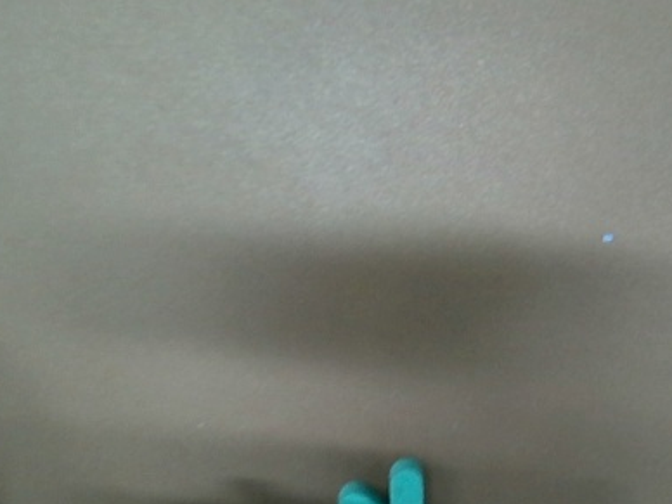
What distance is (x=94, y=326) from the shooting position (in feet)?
0.599

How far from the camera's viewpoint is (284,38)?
0.173m

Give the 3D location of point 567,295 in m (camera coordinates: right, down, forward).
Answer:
(0.061, 0.011, 0.171)

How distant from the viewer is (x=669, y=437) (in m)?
0.171

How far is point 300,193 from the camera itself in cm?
17.5

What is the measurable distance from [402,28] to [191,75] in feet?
0.178

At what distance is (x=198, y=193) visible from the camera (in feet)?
0.583

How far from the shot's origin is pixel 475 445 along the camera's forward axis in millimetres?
176

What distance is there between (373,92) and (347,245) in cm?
3.9

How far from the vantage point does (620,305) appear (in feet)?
0.557

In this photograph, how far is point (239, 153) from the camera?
0.176 meters

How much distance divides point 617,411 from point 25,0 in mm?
184

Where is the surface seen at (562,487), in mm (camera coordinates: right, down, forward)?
(62, 65, 175)

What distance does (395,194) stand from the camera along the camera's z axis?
0.173 metres

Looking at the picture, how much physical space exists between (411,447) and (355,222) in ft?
0.204

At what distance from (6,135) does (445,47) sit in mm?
113

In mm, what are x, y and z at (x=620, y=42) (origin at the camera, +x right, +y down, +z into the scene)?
(73, -54, 165)

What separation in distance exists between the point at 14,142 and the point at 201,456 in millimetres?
93
